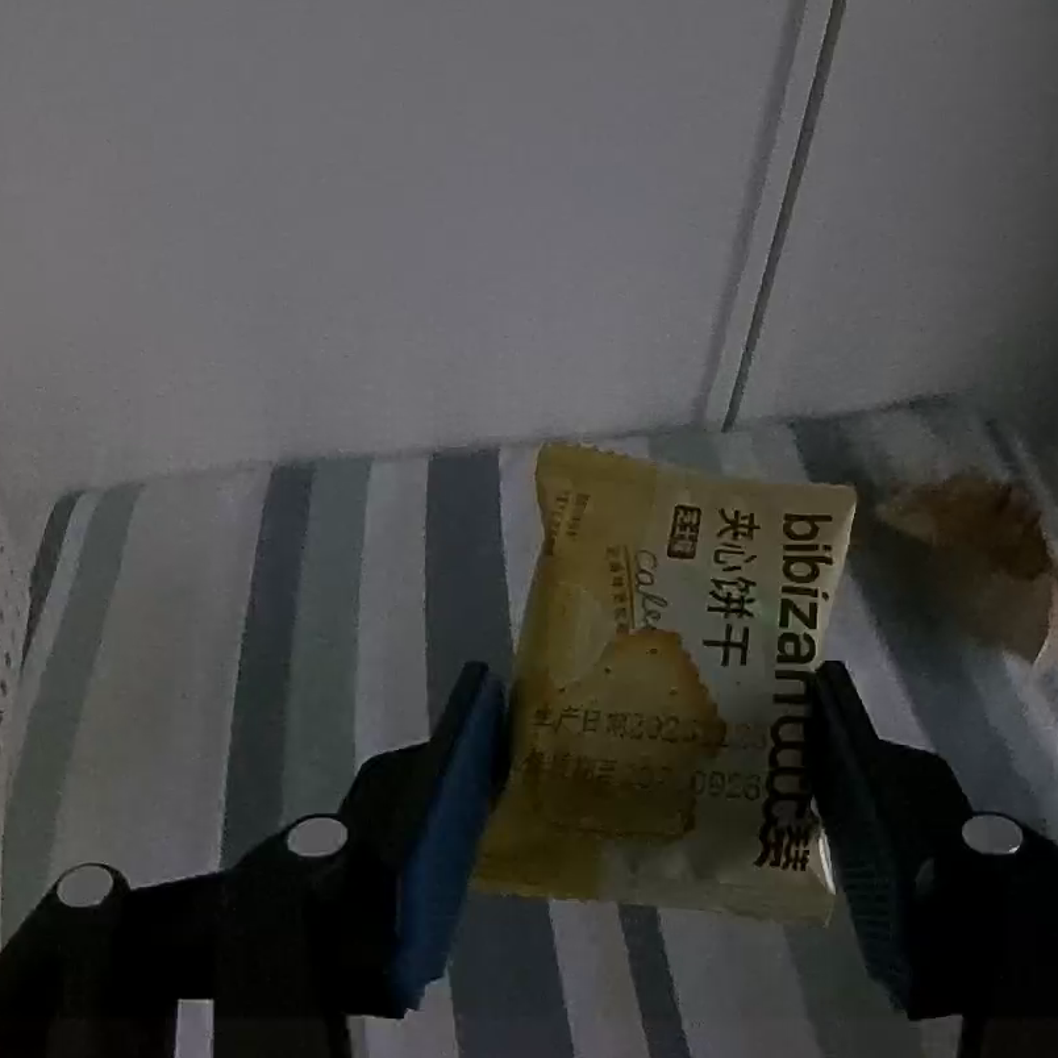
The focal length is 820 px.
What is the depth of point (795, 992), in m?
0.20
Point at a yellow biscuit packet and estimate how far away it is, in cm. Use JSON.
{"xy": [682, 590], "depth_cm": 11.4}
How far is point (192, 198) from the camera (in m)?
0.24
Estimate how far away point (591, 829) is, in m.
0.10
